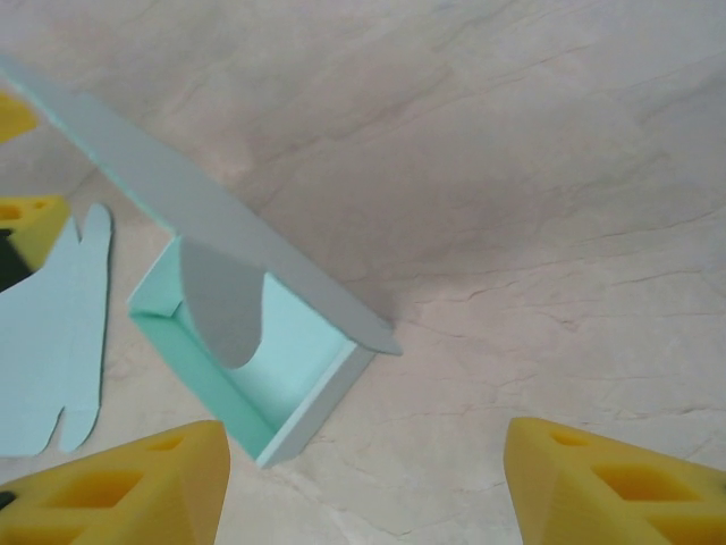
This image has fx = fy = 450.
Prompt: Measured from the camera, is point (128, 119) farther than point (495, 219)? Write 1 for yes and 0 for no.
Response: 1

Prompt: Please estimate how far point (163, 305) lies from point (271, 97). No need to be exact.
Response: It's about 18 cm.

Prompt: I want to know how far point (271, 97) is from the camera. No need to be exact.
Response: Looks like 35 cm.

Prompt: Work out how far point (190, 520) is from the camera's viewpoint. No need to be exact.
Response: It's roughly 8 cm from the lens.

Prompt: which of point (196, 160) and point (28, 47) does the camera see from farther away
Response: Looks like point (28, 47).

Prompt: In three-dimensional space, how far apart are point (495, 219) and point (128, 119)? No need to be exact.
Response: approx 35 cm

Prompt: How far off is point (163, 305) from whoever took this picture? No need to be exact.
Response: Depth: 32 cm.

